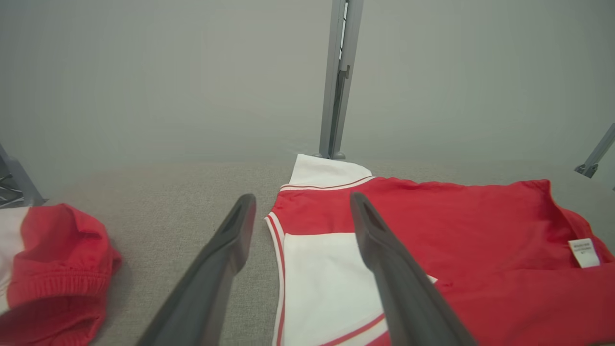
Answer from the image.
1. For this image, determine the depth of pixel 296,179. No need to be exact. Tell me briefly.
Somewhere near 372 mm.
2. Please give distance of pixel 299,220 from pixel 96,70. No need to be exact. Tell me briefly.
Roughly 679 mm.
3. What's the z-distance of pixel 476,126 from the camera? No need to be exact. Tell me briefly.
Roughly 744 mm.
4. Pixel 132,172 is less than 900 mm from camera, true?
Yep
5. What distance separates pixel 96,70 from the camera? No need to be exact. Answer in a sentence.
I'd estimate 572 mm.
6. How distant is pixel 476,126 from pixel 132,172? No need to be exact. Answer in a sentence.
I get 930 mm.
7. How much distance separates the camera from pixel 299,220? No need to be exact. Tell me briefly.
283 mm or so.
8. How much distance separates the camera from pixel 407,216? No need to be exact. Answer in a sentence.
The depth is 307 mm.
